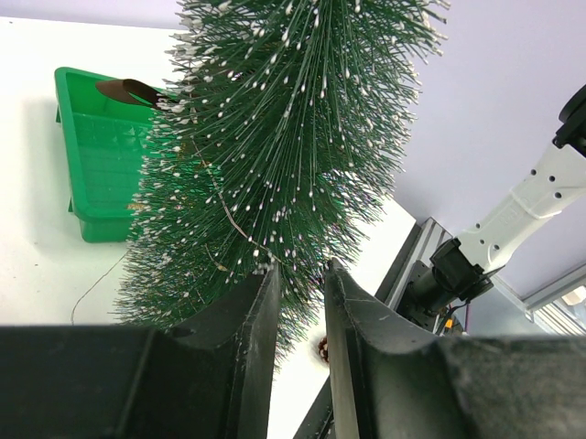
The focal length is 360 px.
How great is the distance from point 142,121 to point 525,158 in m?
0.724

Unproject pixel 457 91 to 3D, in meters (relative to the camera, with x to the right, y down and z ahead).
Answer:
(0.329, -0.266, 0.731)

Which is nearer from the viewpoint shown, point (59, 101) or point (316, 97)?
point (316, 97)

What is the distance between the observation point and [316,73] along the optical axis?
0.428 ft

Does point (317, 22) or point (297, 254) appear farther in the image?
point (297, 254)

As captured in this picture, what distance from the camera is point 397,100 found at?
0.148 meters

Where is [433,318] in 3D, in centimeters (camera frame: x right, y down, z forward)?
(22.5, 16.4, 59.1)

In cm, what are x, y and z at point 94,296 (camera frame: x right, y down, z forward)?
(-19.8, 7.5, 34.5)

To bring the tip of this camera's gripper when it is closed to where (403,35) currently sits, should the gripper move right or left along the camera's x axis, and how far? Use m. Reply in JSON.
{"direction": "right", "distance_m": 0.038}

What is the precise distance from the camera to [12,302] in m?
0.306

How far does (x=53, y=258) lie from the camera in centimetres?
34.9

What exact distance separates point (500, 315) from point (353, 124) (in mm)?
756

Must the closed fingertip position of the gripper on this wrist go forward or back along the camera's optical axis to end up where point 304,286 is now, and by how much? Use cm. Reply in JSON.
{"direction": "forward", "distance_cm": 2.2}

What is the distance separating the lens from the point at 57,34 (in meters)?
0.583

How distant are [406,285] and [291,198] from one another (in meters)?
0.517

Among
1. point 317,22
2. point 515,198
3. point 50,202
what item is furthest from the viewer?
point 515,198

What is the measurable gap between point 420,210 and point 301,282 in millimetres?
771

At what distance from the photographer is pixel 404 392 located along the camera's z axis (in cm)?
3.8

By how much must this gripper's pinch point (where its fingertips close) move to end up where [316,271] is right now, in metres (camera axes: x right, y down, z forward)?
(0.008, 0.005, 0.020)

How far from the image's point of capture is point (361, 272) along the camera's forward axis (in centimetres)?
59.5

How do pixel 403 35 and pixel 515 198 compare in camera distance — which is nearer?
pixel 403 35

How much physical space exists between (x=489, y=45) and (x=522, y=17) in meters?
0.062

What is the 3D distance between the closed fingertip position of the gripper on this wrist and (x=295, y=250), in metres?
0.014

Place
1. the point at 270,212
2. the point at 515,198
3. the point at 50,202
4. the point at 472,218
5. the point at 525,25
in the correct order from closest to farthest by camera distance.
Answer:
the point at 270,212 < the point at 50,202 < the point at 515,198 < the point at 525,25 < the point at 472,218

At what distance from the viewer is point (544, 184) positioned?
0.394 metres

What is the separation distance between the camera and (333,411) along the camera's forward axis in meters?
0.082

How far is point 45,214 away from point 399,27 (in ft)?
1.288
